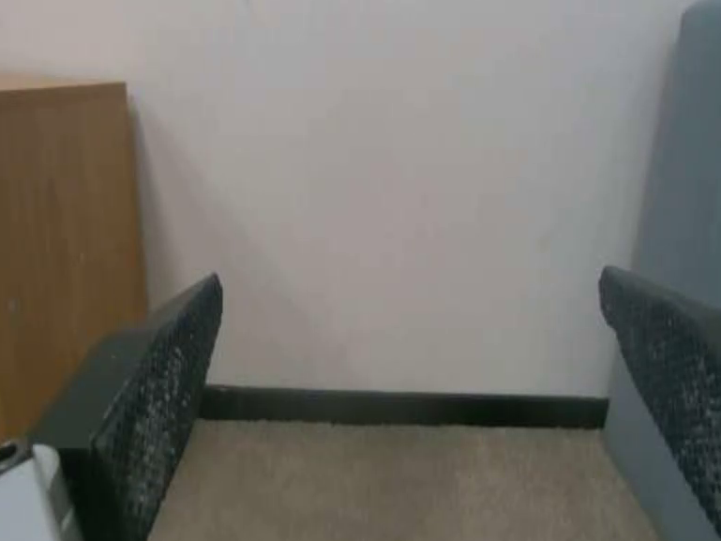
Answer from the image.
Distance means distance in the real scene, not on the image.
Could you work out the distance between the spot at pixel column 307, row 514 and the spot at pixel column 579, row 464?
~50.8 centimeters
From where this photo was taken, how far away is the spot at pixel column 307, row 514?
~70.9 centimeters
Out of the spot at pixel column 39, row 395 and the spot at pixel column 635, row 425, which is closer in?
the spot at pixel column 39, row 395
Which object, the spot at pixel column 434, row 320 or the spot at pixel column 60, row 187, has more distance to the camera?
the spot at pixel column 434, row 320
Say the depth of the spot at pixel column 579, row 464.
~83.3 centimeters
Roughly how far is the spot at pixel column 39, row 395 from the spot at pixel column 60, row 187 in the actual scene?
~18.4 centimeters
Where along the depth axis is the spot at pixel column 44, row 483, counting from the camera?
~7.1 centimeters
